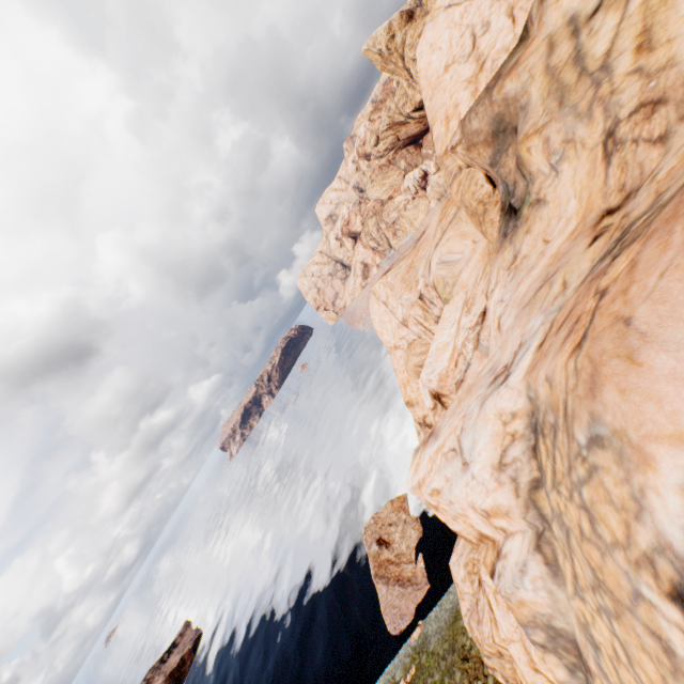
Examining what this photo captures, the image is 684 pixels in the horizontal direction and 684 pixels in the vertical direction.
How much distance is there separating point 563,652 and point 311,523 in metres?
65.5

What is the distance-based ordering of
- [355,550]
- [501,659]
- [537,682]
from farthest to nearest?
[355,550], [501,659], [537,682]

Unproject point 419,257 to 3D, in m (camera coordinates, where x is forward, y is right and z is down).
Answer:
(26.31, 5.96, -6.54)

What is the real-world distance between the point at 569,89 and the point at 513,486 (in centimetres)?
1052

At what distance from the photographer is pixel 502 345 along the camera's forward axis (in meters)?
9.34

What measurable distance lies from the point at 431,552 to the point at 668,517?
38.7 metres

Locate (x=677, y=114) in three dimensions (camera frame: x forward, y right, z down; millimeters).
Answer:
(6254, 6127, -4153)

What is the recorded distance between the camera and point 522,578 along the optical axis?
629cm

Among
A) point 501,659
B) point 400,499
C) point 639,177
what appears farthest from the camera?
point 400,499

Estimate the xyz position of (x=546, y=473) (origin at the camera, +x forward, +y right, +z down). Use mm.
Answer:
(5613, 3359, 2166)

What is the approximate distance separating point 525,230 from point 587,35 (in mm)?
5236

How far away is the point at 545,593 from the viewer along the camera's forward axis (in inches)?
233

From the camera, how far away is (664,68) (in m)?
6.77

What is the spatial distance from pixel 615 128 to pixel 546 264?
10.6 feet

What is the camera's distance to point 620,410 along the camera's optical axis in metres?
3.25

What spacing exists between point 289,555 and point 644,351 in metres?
74.4

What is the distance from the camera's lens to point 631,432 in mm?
3129

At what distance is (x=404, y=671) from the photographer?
29.2m

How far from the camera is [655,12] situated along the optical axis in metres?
7.73

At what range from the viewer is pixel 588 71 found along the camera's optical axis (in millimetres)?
8938

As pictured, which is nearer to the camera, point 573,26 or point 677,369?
point 677,369

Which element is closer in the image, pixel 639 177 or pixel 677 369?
pixel 677 369

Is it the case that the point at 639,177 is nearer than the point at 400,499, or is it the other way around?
the point at 639,177
